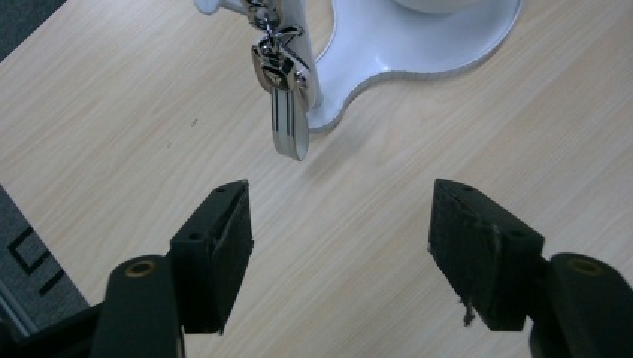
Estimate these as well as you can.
Tell me: the keychain at (282, 81) or the surface at (78, 58), which is nearer the camera? Tell me briefly.

Looks like the keychain at (282, 81).

What depth does the camera see the surface at (324, 143) at (cm)? Tell me briefly.

Approximately 29.4 centimeters.

How far back from the lens is the surface at (197, 199) (cm)? Tell me briefly.

That's 30.0 centimeters.

Next, the distance between the surface at (324, 143) and the surface at (362, 269). In cm, please. Tell me briefly.

11.5 centimeters

In this picture, how far from the camera is the surface at (362, 269) (cm)? Tell me briefly.

Maybe 27.5 centimeters.

